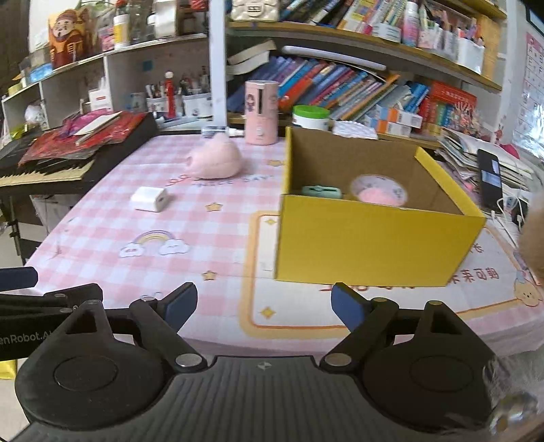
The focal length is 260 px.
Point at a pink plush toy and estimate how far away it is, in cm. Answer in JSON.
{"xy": [218, 158], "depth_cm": 43.4}
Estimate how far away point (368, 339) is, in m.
0.063
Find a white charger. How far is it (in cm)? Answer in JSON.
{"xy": [146, 198], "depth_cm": 37.9}
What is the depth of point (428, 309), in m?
0.074
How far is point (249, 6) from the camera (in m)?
0.465
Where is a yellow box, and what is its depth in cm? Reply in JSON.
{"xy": [350, 241], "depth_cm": 24.1}
